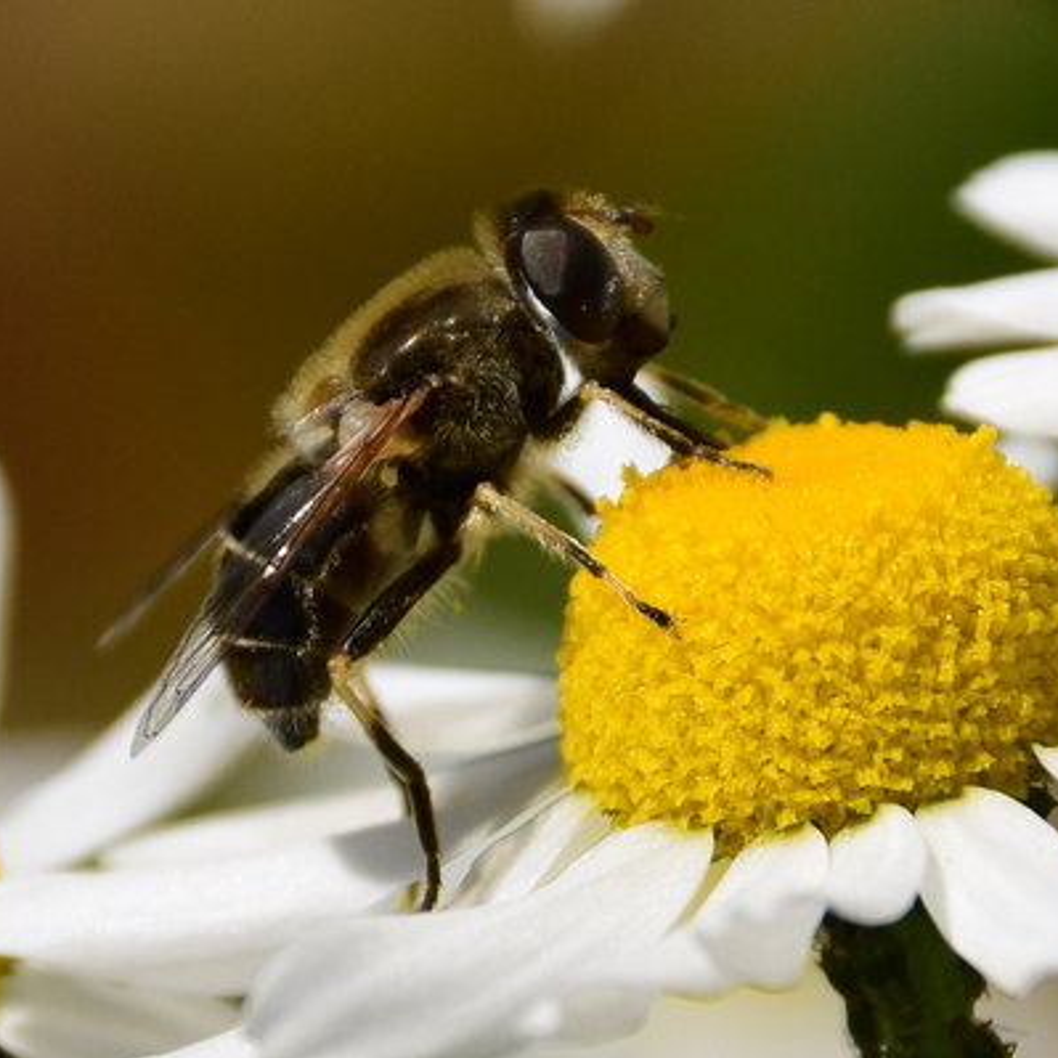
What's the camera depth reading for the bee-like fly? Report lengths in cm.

Roughly 6.3 centimetres from the viewpoint.

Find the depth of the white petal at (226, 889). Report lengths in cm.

Estimated at 5.9 centimetres.

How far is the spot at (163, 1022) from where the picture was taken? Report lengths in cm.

I'd estimate 6.1 centimetres.

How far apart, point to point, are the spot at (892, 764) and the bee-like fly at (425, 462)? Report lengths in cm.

Around 1.3 centimetres, point to point.

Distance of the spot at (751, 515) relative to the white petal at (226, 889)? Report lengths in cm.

It comes to 1.1 centimetres.

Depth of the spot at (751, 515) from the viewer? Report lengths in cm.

It's 5.6 centimetres away.

